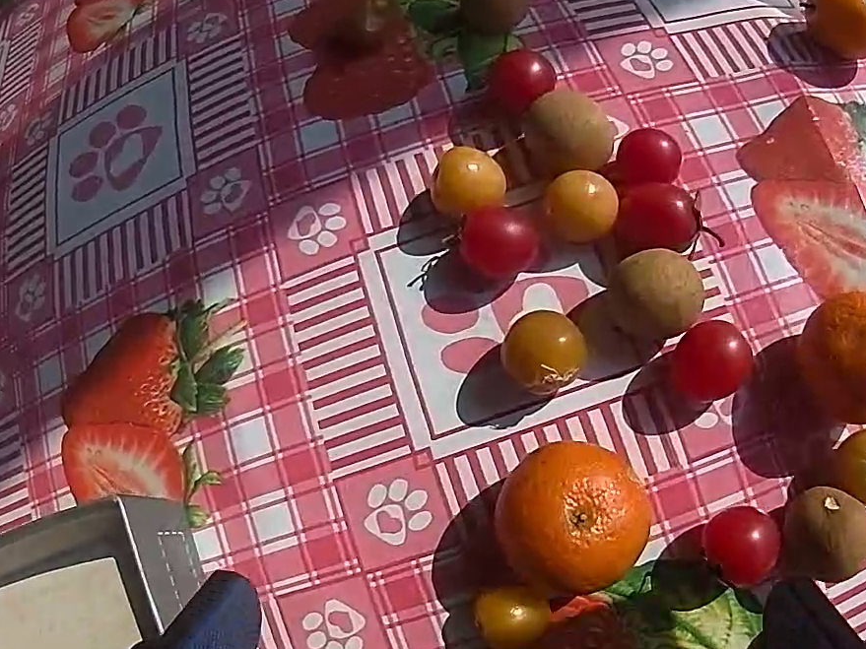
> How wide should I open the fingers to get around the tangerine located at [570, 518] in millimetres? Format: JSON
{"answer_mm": 38}
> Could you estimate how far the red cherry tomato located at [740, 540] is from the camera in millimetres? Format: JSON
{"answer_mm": 149}
